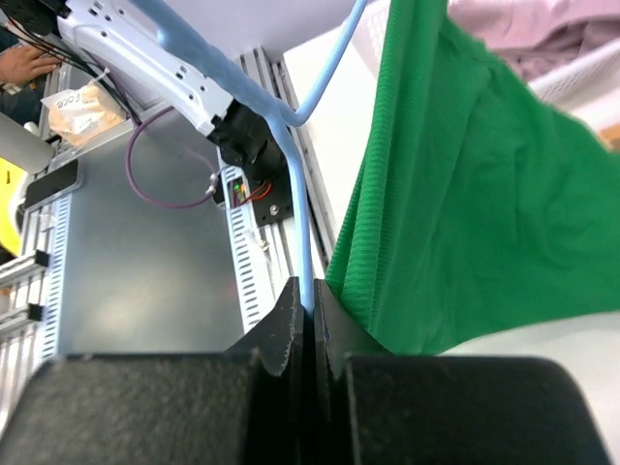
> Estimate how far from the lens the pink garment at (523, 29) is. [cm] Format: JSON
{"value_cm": 49.9}
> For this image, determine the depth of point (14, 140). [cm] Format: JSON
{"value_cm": 79.1}
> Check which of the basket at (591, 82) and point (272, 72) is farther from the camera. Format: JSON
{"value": "point (272, 72)"}
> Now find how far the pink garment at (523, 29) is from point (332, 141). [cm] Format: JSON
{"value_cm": 29.8}
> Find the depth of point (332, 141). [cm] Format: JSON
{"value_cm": 60.5}
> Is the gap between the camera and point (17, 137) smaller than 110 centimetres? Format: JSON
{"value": true}
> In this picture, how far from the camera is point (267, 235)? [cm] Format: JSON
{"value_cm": 56.7}
